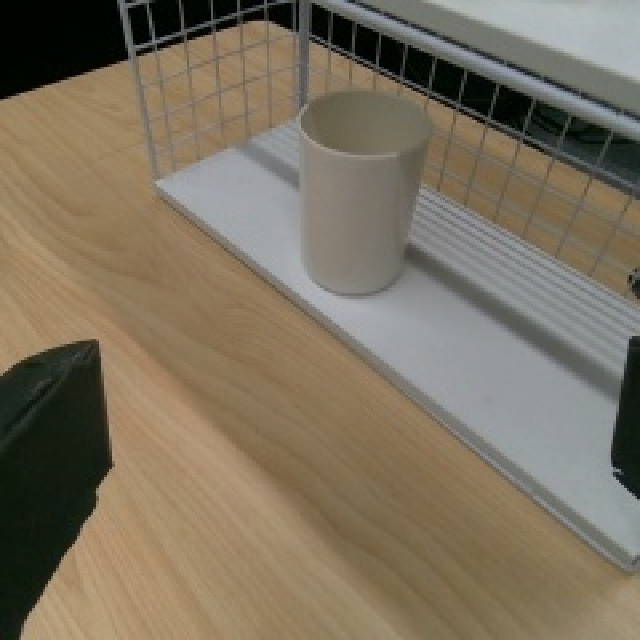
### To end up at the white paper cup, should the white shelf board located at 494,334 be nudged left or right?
left

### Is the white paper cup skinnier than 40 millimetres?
no

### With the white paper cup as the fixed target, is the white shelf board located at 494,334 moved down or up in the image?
up

